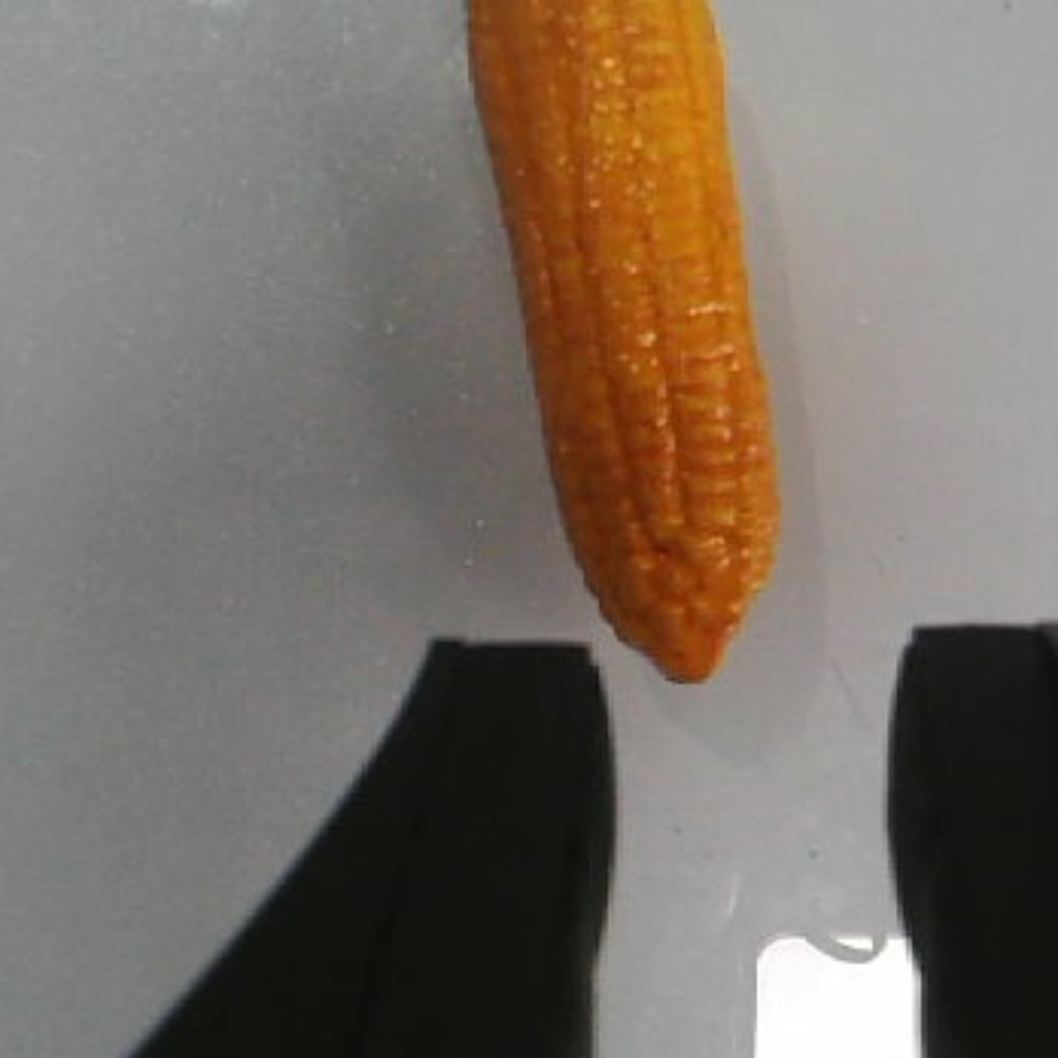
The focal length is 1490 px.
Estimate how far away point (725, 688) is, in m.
0.274
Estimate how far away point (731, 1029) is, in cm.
26.3
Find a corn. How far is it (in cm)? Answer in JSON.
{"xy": [594, 47], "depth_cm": 24.8}
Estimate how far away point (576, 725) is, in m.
0.096
